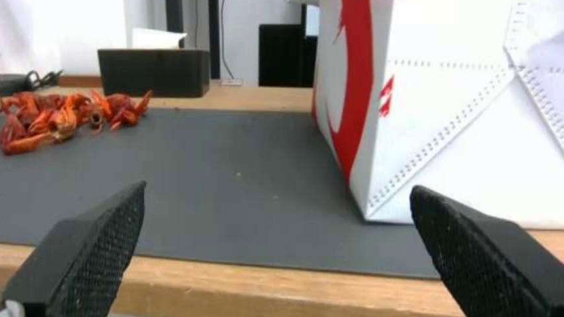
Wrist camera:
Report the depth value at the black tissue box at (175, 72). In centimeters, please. 69.6
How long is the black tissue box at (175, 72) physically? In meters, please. 0.241
